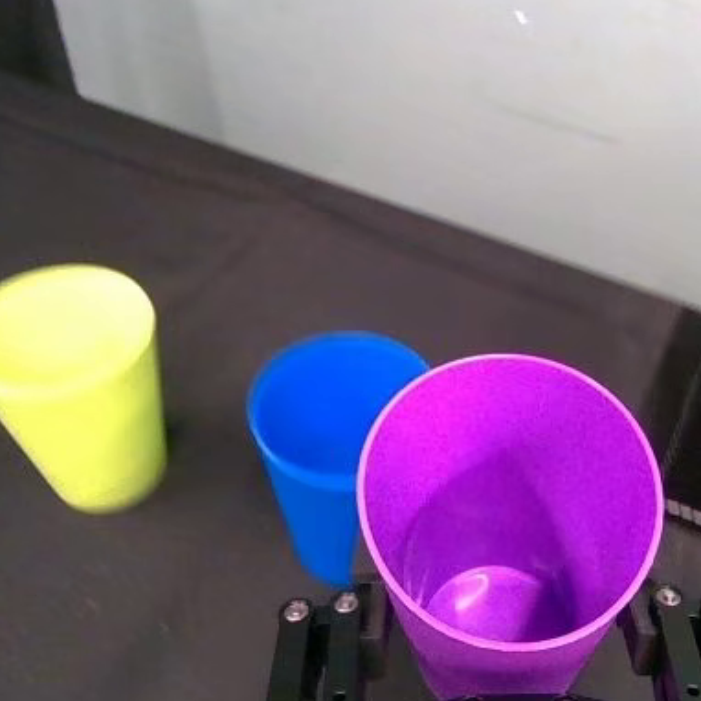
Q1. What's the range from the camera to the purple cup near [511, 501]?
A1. Depth: 18.4 cm.

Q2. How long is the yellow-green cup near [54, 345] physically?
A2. close to 9.4 cm

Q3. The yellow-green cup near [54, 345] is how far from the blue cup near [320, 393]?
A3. I get 10.8 cm.

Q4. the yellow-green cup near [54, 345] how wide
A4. Looks like 6.1 cm.

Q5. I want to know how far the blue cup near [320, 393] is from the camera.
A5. Approximately 26.9 cm.

